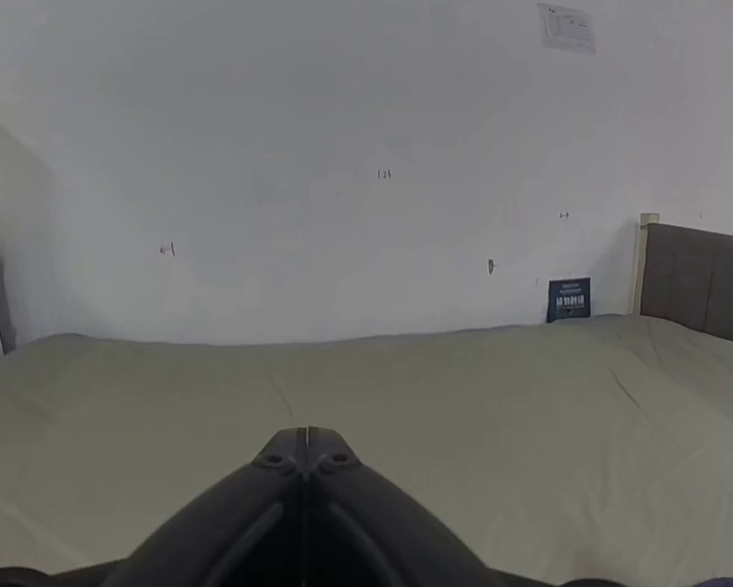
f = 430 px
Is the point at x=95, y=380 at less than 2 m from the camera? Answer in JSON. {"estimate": true}
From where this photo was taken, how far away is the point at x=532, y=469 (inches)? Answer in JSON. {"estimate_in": 23.5}
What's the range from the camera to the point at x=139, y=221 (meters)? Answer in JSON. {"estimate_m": 1.091}
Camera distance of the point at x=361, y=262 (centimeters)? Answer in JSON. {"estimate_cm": 121.2}
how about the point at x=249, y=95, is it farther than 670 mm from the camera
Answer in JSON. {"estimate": true}
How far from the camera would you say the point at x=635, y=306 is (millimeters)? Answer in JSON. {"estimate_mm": 1352}
